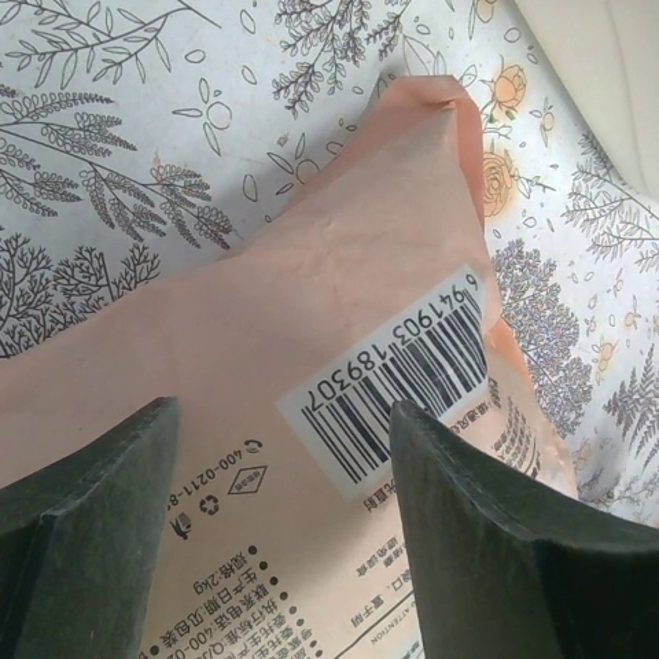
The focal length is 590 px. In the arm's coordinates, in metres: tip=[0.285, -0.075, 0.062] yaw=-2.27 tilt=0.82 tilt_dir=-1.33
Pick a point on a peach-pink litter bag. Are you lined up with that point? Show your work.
Peach-pink litter bag: at (332, 323)
Where the gripper would land if lowered straight down: (276, 404)
Gap right in the picture ≈ 0.019 m
Gap up in the picture ≈ 0.019 m
Picture right, in the arm's axes = (cos(yaw), sin(yaw)) = (cos(-2.27), sin(-2.27)) = (-0.644, -0.765)
Picture up, in the arm's axes = (-sin(yaw), cos(yaw)) = (0.765, -0.644)
Move = gap right × picture right + gap up × picture up = 0.019 × (-0.644, -0.765) + 0.019 × (0.765, -0.644) = (0.002, -0.027) m
Goal = tip + move = (0.285, -0.075) + (0.002, -0.027) = (0.287, -0.102) m
Distance to move = √(0.002² + (-0.027)²) = 0.027 m
Lined up (within 0.02 m)? 0.027 ≥ 0.02, so no
